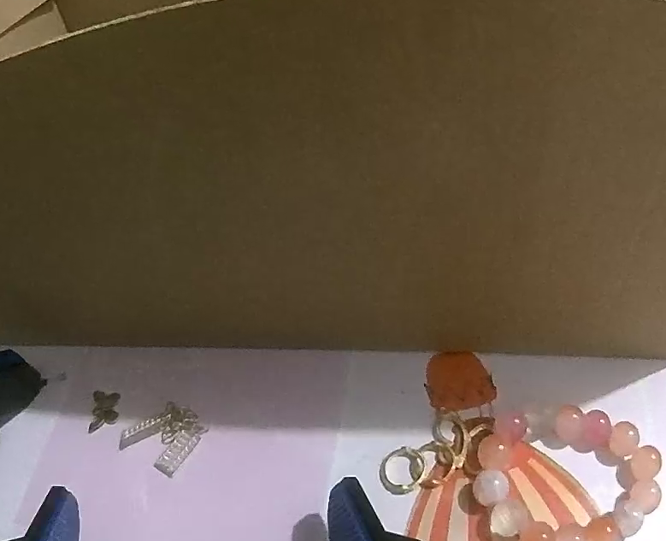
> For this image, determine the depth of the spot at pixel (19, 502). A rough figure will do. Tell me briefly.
Estimated at 133mm.
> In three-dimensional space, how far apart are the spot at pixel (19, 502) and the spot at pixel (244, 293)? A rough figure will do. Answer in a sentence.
I'd say 100mm.
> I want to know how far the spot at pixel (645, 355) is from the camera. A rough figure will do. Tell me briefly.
Roughly 150mm from the viewpoint.
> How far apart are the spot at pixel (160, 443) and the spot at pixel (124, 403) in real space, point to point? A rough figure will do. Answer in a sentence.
They're about 21mm apart.
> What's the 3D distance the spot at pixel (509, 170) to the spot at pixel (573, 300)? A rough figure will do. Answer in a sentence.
They're about 49mm apart.
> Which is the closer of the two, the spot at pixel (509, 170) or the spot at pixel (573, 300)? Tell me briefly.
The spot at pixel (509, 170), by the look of it.
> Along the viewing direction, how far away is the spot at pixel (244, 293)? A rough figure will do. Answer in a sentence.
It's 145mm away.
